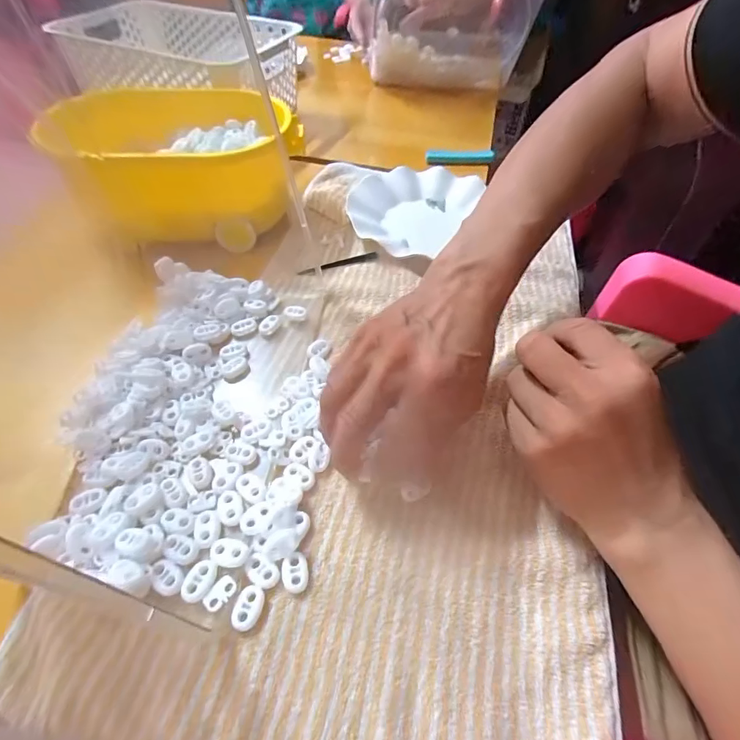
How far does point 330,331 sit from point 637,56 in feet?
1.008

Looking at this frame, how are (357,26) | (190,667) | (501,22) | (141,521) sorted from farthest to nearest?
(357,26), (501,22), (141,521), (190,667)

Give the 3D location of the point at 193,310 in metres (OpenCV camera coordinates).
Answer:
(-0.154, -0.052, 0.372)

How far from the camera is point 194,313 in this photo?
36.9 cm

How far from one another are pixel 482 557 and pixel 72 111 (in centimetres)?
56.7

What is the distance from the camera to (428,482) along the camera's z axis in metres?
0.286

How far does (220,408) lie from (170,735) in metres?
0.180

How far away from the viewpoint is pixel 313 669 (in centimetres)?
22.6

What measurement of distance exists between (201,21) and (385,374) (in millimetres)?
741

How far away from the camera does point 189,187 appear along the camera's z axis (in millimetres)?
387

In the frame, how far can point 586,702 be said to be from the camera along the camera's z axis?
0.723 feet

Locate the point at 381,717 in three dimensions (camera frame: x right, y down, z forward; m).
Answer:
(0.006, 0.174, 0.214)

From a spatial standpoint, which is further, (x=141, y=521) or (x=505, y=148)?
(x=505, y=148)

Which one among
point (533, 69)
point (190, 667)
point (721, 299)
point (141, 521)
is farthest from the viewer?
point (533, 69)

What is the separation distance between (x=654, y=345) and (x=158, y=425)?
0.492m

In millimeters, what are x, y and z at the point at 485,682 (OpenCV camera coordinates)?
(61, 164, 224)

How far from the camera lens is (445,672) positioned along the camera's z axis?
0.226 metres

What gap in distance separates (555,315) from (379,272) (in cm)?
18.0

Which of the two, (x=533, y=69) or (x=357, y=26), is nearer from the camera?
(x=357, y=26)

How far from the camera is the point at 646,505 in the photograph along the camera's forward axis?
0.226 m

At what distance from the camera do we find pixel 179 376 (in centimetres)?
32.5

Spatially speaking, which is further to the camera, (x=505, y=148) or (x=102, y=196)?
(x=505, y=148)

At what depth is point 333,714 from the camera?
21.4 cm
